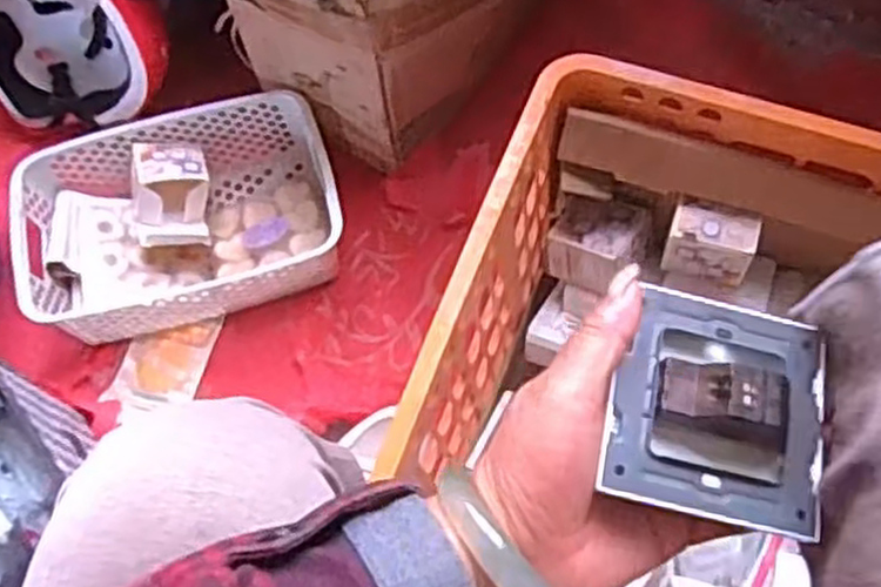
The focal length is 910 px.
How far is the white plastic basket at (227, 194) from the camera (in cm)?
90.2
